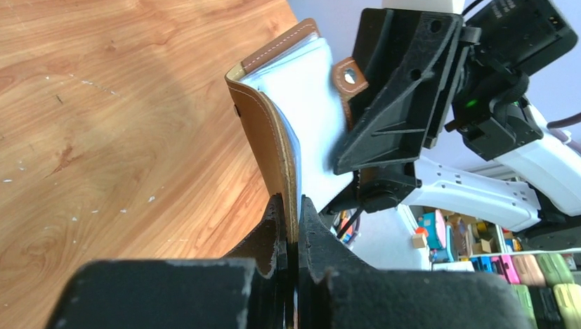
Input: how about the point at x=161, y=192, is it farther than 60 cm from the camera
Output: No.
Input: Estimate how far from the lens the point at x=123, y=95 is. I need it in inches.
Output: Looks like 10.8 in.
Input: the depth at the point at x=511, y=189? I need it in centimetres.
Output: 43.0 cm.
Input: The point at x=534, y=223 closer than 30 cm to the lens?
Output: No.
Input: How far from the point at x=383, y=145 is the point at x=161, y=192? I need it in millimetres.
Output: approx 200 mm
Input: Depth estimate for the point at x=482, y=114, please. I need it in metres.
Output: Roughly 0.281 m.
